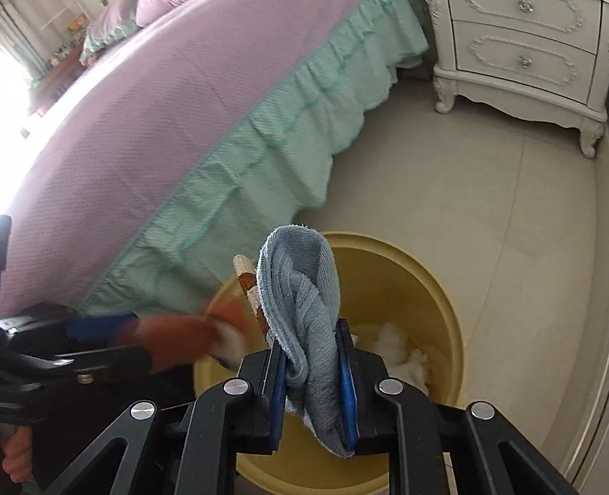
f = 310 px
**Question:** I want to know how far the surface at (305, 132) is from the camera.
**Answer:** 0.507 m

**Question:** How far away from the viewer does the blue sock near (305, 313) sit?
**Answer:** 0.105 m

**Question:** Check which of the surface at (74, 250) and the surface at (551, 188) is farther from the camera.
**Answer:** the surface at (551, 188)

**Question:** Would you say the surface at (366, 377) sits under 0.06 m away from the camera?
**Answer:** no

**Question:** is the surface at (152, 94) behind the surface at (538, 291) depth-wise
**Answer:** no

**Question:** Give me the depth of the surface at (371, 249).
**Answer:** 0.329 m

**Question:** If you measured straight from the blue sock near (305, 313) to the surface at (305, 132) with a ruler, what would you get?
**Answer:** 0.460 m

